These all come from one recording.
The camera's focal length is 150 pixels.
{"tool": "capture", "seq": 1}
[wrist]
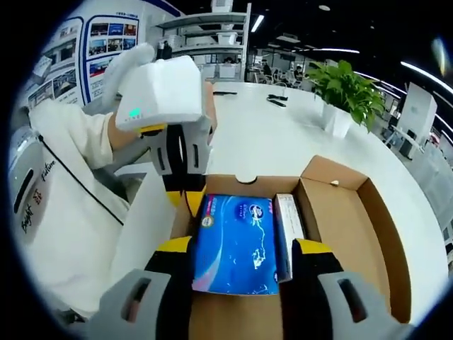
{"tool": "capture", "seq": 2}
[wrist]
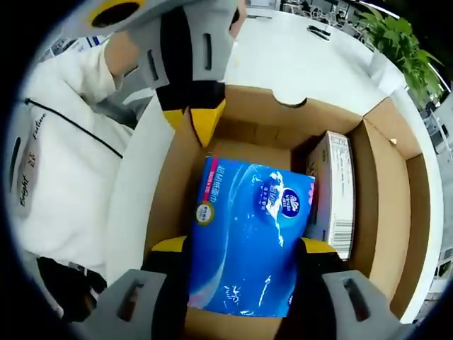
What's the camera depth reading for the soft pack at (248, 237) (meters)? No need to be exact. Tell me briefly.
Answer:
Roughly 0.10 m.
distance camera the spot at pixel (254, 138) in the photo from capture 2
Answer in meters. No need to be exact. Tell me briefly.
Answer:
Roughly 0.17 m.
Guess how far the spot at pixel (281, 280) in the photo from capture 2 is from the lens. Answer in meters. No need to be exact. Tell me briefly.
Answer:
Maybe 0.09 m.
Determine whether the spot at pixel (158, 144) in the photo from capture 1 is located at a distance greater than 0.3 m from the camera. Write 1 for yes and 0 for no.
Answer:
0
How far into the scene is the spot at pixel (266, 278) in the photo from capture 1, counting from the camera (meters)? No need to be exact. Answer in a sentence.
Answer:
Its depth is about 0.13 m.
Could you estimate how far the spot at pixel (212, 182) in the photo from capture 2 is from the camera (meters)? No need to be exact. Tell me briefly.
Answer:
About 0.11 m.
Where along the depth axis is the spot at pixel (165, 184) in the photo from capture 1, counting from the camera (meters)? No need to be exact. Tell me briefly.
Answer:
About 0.17 m from the camera.
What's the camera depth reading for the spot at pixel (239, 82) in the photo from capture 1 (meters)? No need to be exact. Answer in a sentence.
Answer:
The depth is 1.37 m.
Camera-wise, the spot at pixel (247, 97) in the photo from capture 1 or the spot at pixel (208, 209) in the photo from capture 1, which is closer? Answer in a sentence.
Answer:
The spot at pixel (208, 209) in the photo from capture 1 is nearer.
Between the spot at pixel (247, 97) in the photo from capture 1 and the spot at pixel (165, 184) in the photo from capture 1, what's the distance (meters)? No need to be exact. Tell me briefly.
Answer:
roughly 0.88 m
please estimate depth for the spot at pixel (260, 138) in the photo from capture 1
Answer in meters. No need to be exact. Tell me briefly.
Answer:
Roughly 0.46 m.
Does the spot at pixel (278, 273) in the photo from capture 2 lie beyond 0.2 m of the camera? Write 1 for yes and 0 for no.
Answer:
0
